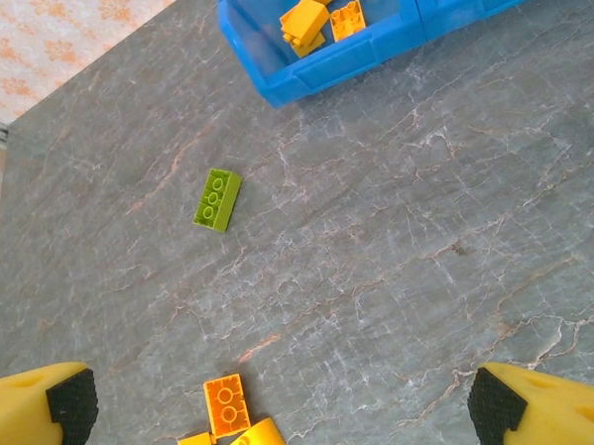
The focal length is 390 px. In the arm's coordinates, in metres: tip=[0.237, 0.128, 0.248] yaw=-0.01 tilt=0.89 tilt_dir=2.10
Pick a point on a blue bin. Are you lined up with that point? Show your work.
Blue bin: pixel (284, 78)
Where the gripper would land if lowered straight down: (450, 355)
Gap right in the image: about -0.105 m
Gap up in the image: about 0.241 m
Image right, in the arm's axes = (cos(yaw), sin(yaw)) = (cos(-0.01), sin(-0.01)) = (1.000, -0.010)
Image up, in the arm's axes = (-sin(yaw), cos(yaw)) = (0.010, 1.000)
Move = gap right * image right + gap up * image up = -0.105 * (1.000, -0.010) + 0.241 * (0.010, 1.000) = (-0.103, 0.242) m
Target = tip + move = (0.237, 0.128) + (-0.103, 0.242) = (0.134, 0.370) m
Distance to move = sqrt((-0.103)^2 + 0.242^2) = 0.263 m
Lined up (within 0.02 m)? 0.263 >= 0.02, so no
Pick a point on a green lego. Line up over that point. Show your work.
Green lego: pixel (222, 185)
Where the gripper would land if lowered straight down: (450, 355)
Gap right in the image: about -0.204 m
Gap up in the image: about 0.171 m
Image right, in the arm's axes = (cos(yaw), sin(yaw)) = (cos(-0.01), sin(-0.01)) = (1.000, -0.010)
Image up, in the arm's axes = (-sin(yaw), cos(yaw)) = (0.010, 1.000)
Move = gap right * image right + gap up * image up = -0.204 * (1.000, -0.010) + 0.171 * (0.010, 1.000) = (-0.202, 0.173) m
Target = tip + move = (0.237, 0.128) + (-0.202, 0.173) = (0.035, 0.301) m
Distance to move = sqrt((-0.202)^2 + 0.173^2) = 0.266 m
Already lined up (within 0.02 m)? 0.266 >= 0.02, so no
